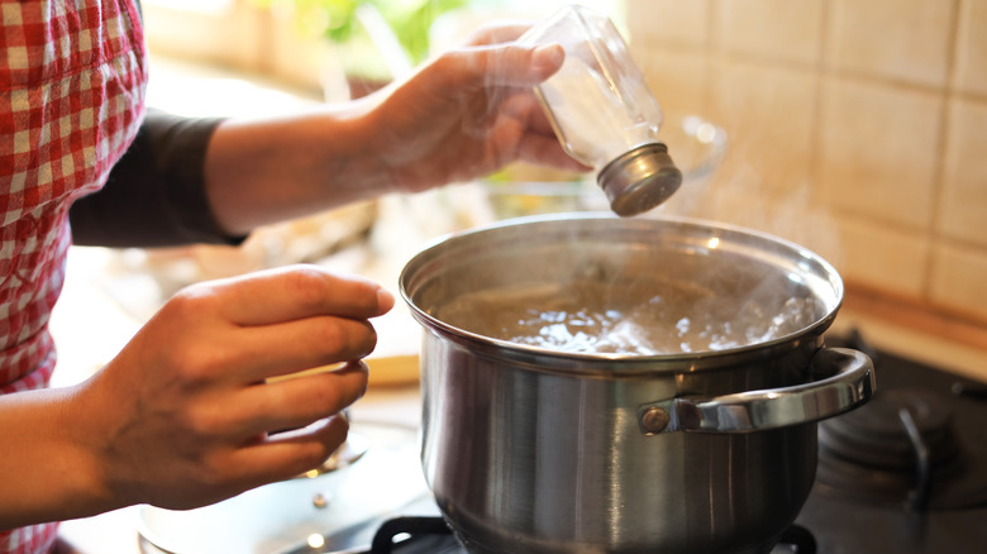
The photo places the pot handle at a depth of 67.4 centimetres.
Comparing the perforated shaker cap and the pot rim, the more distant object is the perforated shaker cap.
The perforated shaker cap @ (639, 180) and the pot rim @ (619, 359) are 14.8 centimetres apart.
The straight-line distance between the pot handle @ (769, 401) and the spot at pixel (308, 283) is 21.0 centimetres.
